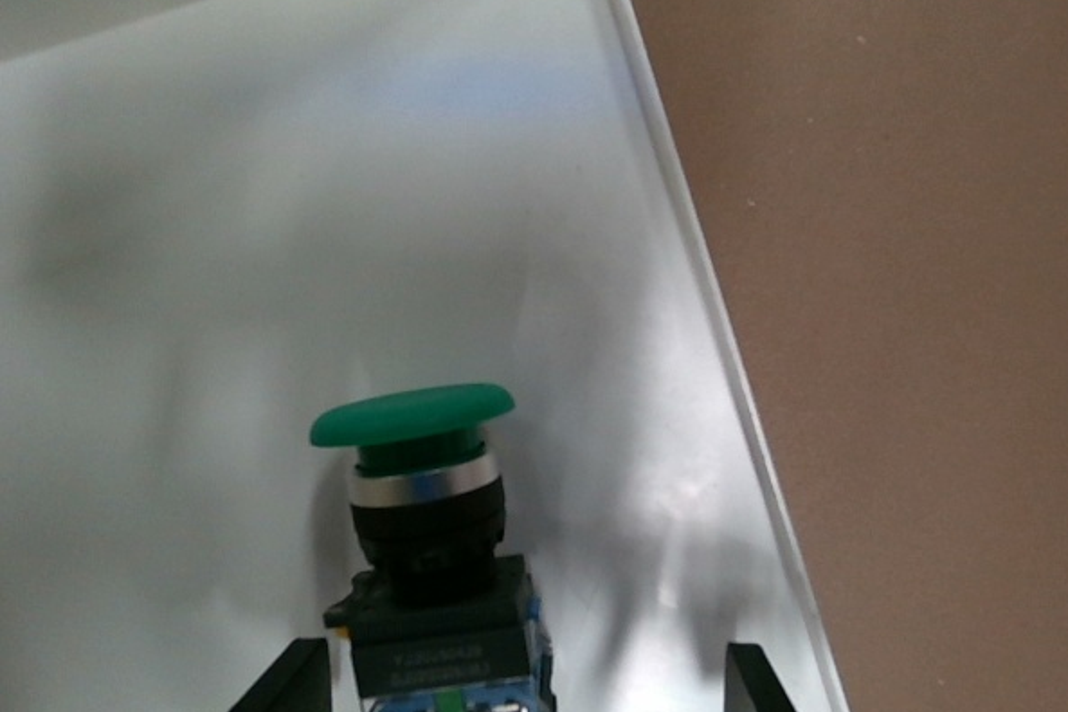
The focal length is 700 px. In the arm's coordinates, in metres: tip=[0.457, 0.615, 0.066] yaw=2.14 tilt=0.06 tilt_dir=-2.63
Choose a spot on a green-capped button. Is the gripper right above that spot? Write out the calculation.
Green-capped button: at (431, 568)
Spot straight below the gripper: (535, 662)
Offset right in the image ≈ -0.018 m
Offset up in the image ≈ 0.032 m
Image right, in the arm's axes = (cos(yaw), sin(yaw)) = (cos(2.14), sin(2.14)) = (-0.539, 0.842)
Image up, in the arm's axes = (-sin(yaw), cos(yaw)) = (-0.842, -0.539)
Move = offset right × image right + offset up × image up = -0.018 × (-0.539, 0.842) + 0.032 × (-0.842, -0.539) = (-0.017, -0.032) m
Target = tip + move = (0.457, 0.615) + (-0.017, -0.032) = (0.440, 0.583) m
Distance to move = √((-0.017)² + (-0.032)²) = 0.036 m
Lined up (within 0.02 m)? 0.036 ≥ 0.02, so no
